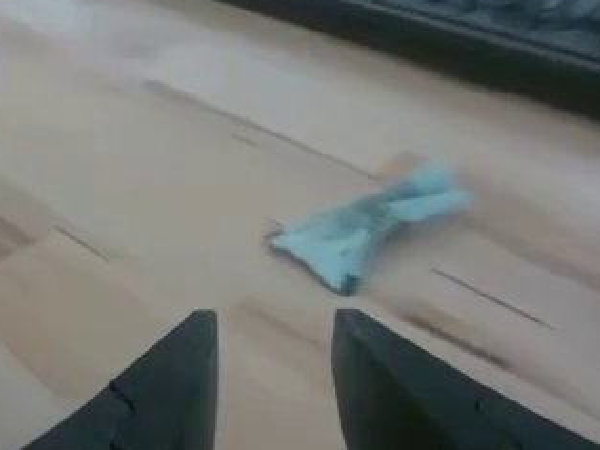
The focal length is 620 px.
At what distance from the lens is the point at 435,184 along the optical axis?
19.8 centimetres

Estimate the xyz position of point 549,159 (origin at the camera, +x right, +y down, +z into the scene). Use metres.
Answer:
(0.089, -0.024, 0.237)

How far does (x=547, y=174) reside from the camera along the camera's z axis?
229mm

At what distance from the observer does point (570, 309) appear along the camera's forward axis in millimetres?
177

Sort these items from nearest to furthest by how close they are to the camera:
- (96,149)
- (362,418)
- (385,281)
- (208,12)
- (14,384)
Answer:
(362,418), (14,384), (385,281), (96,149), (208,12)

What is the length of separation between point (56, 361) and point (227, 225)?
6.9cm

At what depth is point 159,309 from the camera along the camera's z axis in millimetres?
163

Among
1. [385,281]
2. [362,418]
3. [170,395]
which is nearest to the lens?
[170,395]

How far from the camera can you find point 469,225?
20.3cm

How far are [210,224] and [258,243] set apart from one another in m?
0.017

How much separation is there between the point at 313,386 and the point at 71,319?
65 millimetres

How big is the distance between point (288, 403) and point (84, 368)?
0.164 ft

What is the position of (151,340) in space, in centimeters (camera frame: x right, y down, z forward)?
(-3.8, 3.0, 15.4)

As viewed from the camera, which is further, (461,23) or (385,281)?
(461,23)

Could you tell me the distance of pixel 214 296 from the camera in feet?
0.553

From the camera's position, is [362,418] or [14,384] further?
[14,384]

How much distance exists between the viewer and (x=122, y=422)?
0.207ft

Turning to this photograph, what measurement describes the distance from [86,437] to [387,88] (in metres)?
0.237

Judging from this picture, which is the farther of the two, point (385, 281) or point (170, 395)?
point (385, 281)

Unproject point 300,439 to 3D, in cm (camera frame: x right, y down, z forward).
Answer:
(0.0, 4.7, 13.7)

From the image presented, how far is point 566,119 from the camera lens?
263 millimetres

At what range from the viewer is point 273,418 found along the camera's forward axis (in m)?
0.140

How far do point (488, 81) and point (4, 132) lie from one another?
0.206 metres
